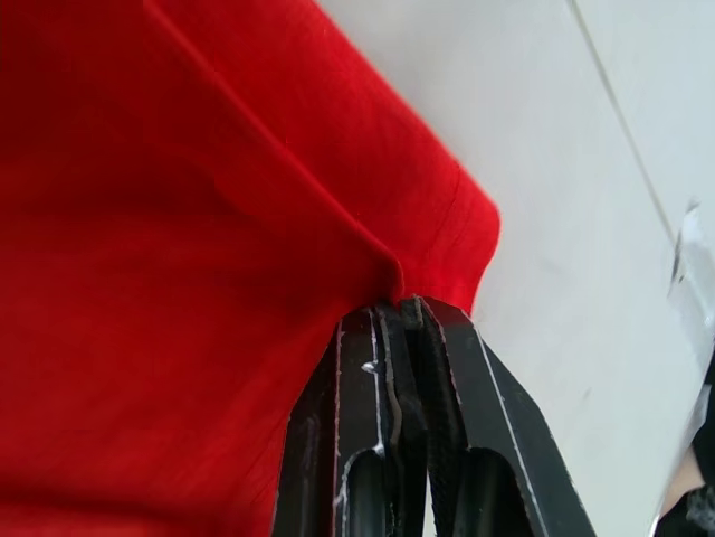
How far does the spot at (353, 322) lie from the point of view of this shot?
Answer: approx. 8 cm
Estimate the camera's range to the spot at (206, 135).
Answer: approx. 8 cm
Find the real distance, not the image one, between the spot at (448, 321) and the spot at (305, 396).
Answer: approx. 3 cm
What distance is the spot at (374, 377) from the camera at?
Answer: approx. 6 cm
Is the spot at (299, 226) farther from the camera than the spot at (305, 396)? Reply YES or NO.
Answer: YES
